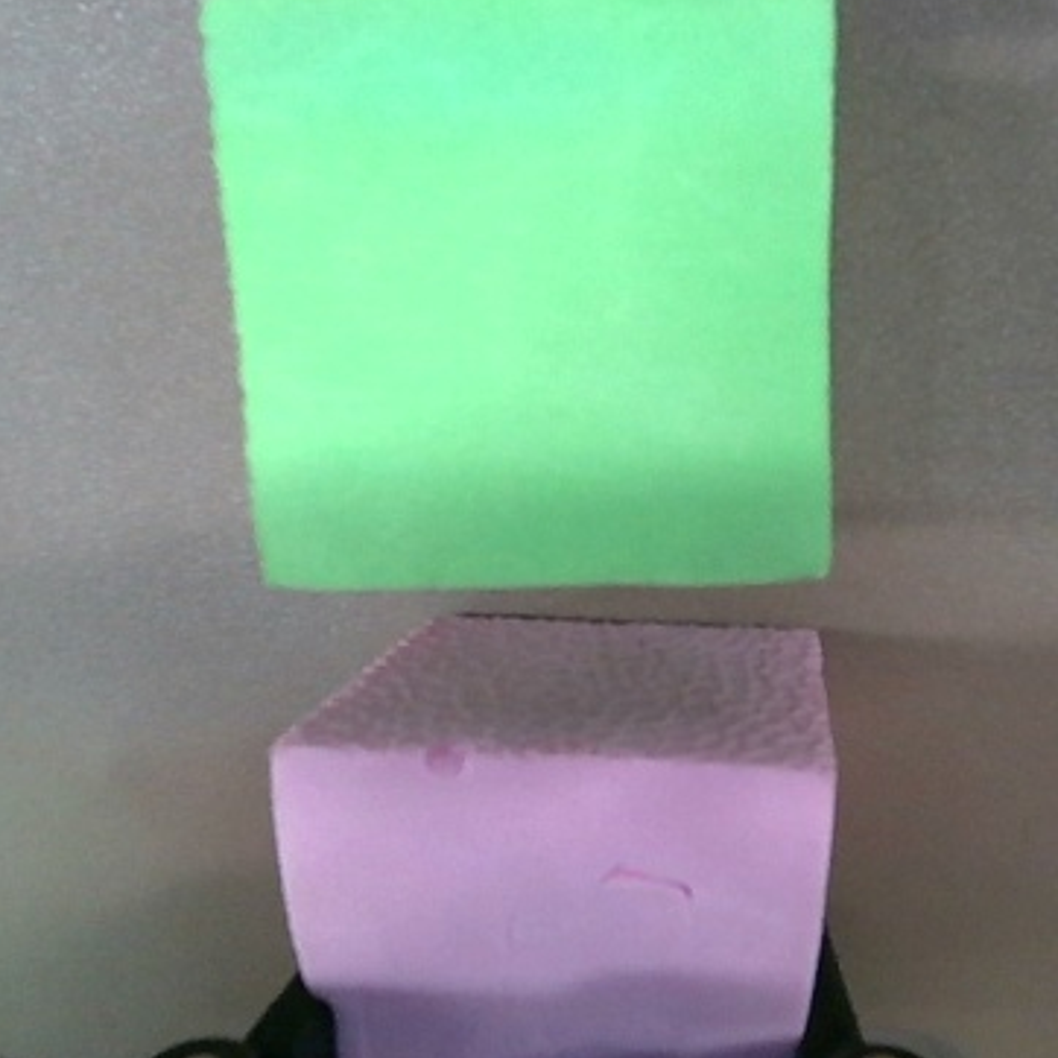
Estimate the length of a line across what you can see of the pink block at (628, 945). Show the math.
Real size ≈ 5.4 cm
Edge pixels: (292, 931), (818, 953)
Size in pixels = sqrt((818 - 292)^2 + (953 - 931)^2) = 526 px
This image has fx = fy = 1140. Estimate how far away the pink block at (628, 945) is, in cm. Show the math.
Distance from the camera = focal length * real size / size in pixels = 1140 * 5.4 / 526 = 11.7 cm
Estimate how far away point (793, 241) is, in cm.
10.0
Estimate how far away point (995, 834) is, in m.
0.183
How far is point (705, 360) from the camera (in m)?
0.104
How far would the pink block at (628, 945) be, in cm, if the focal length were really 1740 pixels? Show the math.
Distance from the camera = focal length * real size / size in pixels = 1740 * 5.4 / 526 = 17.9 cm
